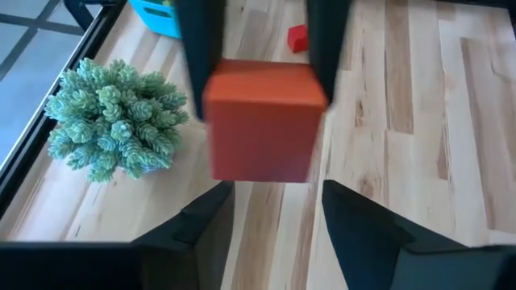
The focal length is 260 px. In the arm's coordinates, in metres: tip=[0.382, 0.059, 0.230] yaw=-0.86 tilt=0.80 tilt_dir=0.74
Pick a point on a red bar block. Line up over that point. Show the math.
Red bar block: at (266, 103)
Where the gripper would land: (283, 193)
Error right in the image ≈ -0.006 m
Error up in the image ≈ 0.009 m
Image right, in the arm's axes = (cos(yaw), sin(yaw)) = (cos(-0.86), sin(-0.86)) = (0.652, -0.758)
Image up, in the arm's axes = (-sin(yaw), cos(yaw)) = (0.758, 0.652)
Move = error right × image right + error up × image up = -0.006 × (0.652, -0.758) + 0.009 × (0.758, 0.652) = (0.003, 0.010) m
Target = tip + move = (0.382, 0.059) + (0.003, 0.010) = (0.385, 0.069) m
Length of the move = √(0.003² + 0.010²) = 0.010 m
Lined up before moving (within 0.02 m)? 0.010 < 0.02, so yes
